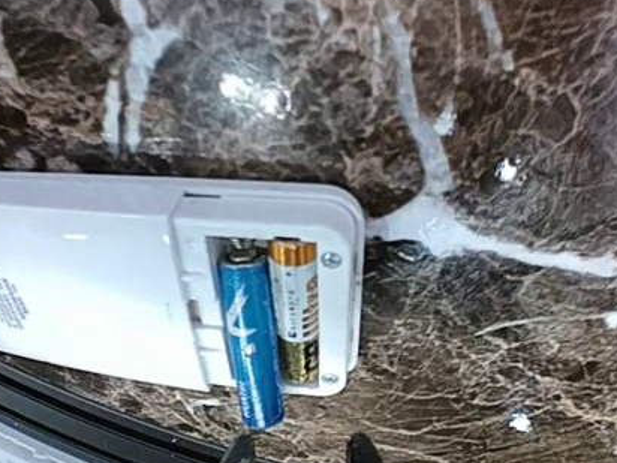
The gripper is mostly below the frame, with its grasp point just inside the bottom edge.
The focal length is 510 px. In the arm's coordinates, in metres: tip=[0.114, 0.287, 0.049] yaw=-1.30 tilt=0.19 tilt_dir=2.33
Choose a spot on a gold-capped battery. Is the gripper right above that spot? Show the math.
Gold-capped battery: pixel (294, 282)
Where the gripper would land: (317, 373)
Gap right in the image ≈ -0.005 m
Gap up in the image ≈ 0.027 m
Image right, in the arm's axes = (cos(yaw), sin(yaw)) = (cos(-1.30), sin(-1.30)) = (0.267, -0.964)
Image up, in the arm's axes = (-sin(yaw), cos(yaw)) = (0.964, 0.267)
Move = gap right * image right + gap up * image up = -0.005 * (0.267, -0.964) + 0.027 * (0.964, 0.267) = (0.025, 0.012) m
New position = tip + move = (0.114, 0.287) + (0.025, 0.012) = (0.139, 0.299) m
Length of the move = sqrt(0.025^2 + 0.012^2) = 0.028 m
Lined up (within 0.02 m)? 0.028 >= 0.02, so no
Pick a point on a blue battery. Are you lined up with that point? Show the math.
Blue battery: pixel (244, 274)
Where the gripper would land: (317, 373)
Gap right in the image ≈ -0.015 m
Gap up in the image ≈ 0.028 m
Image right, in the arm's axes = (cos(yaw), sin(yaw)) = (cos(-1.30), sin(-1.30)) = (0.267, -0.964)
Image up, in the arm's axes = (-sin(yaw), cos(yaw)) = (0.964, 0.267)
Move = gap right * image right + gap up * image up = -0.015 * (0.267, -0.964) + 0.028 * (0.964, 0.267) = (0.023, 0.022) m
New position = tip + move = (0.114, 0.287) + (0.023, 0.022) = (0.137, 0.309) m
Length of the move = sqrt(0.023^2 + 0.022^2) = 0.032 m
Lined up (within 0.02 m)? 0.032 >= 0.02, so no
